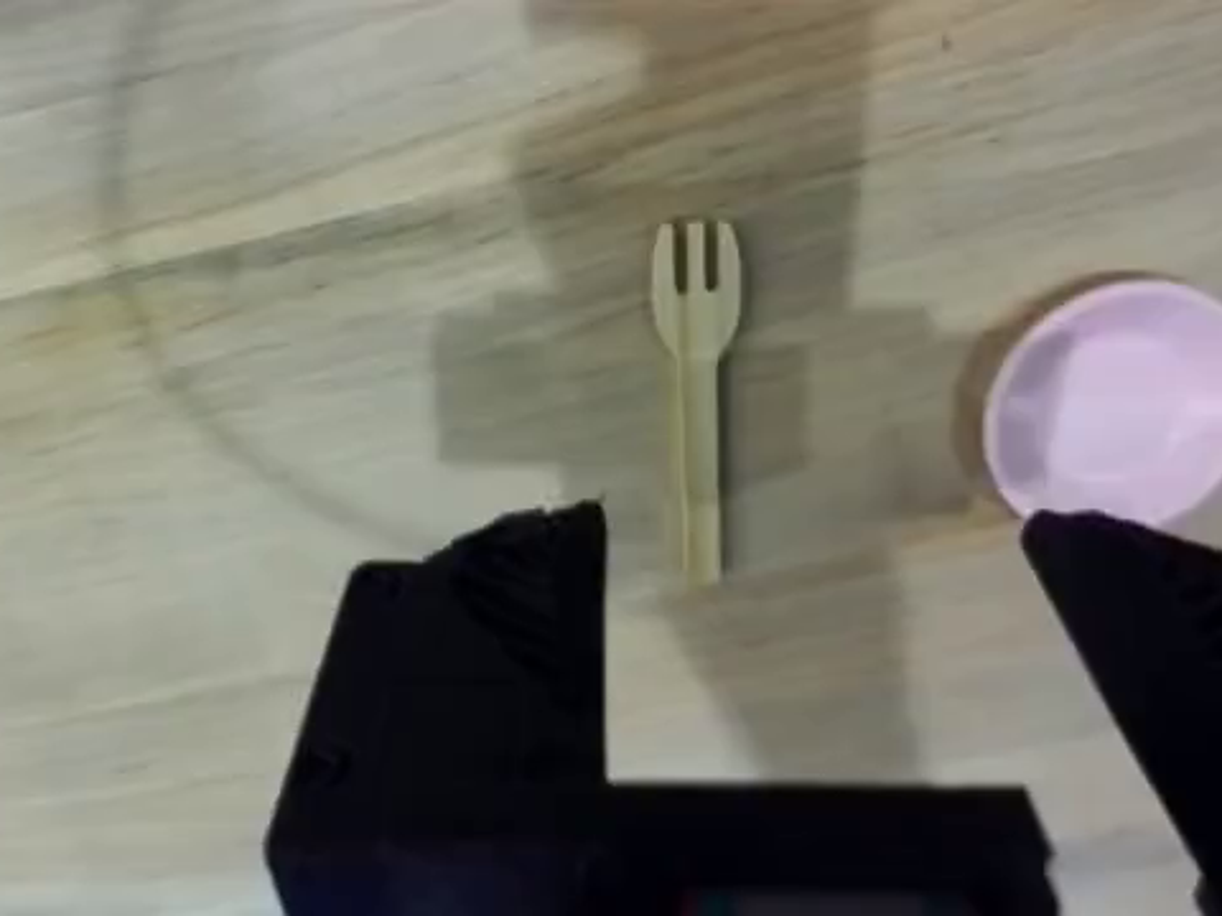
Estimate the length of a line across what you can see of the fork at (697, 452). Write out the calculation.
Real size ~ 11.3 cm
Edge pixels: (697, 222), (697, 583)
Size in pixels = 583 - 222 = 361 px
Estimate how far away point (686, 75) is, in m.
0.245
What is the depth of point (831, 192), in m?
0.256
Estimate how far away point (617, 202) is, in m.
0.256
